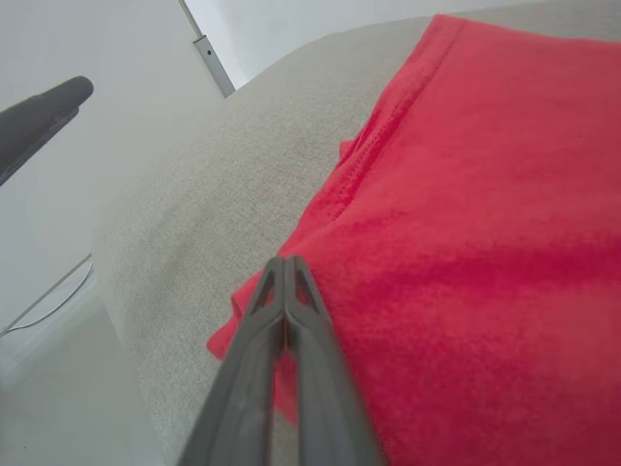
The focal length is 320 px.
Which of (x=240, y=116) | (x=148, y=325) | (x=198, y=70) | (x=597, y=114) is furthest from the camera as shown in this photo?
(x=198, y=70)

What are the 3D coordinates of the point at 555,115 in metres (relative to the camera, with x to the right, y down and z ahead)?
(0.086, -0.041, 0.116)

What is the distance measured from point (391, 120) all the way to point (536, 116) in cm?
5.4

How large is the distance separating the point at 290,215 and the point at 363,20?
603 mm

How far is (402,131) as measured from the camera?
14.2cm

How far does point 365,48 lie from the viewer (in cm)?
34.0

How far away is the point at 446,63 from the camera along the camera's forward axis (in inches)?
6.02

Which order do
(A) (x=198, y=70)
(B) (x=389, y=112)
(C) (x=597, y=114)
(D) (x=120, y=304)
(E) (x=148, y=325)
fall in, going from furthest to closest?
(A) (x=198, y=70) > (D) (x=120, y=304) > (E) (x=148, y=325) > (B) (x=389, y=112) > (C) (x=597, y=114)

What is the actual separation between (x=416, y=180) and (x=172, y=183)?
0.907 feet

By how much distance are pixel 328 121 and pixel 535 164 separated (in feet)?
0.529

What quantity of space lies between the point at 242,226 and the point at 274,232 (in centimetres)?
3.4

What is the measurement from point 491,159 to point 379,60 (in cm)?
21.6

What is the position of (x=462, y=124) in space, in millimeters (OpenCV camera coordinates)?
(60, -42, 130)

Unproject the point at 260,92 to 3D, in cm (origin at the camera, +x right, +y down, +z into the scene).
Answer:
(-6.2, -17.3, 40.2)

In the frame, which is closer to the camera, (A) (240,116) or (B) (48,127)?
(B) (48,127)

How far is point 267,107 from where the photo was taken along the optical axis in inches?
13.36

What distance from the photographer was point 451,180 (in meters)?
0.113

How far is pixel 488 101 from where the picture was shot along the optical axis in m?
0.131

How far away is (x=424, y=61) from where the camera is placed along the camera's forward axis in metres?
0.159

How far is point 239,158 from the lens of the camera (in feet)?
0.917

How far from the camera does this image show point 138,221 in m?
0.308

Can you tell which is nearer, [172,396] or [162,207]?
[172,396]
